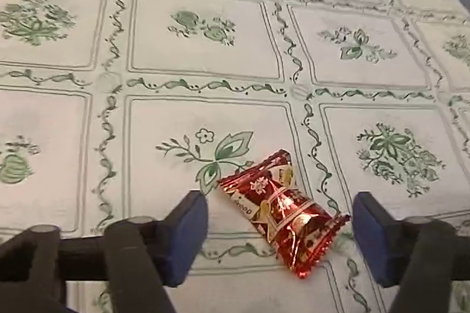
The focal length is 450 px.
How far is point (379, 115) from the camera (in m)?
0.249
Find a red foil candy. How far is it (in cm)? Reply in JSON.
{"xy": [290, 219], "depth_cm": 17.3}
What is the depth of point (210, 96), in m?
0.221
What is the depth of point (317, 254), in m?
0.169
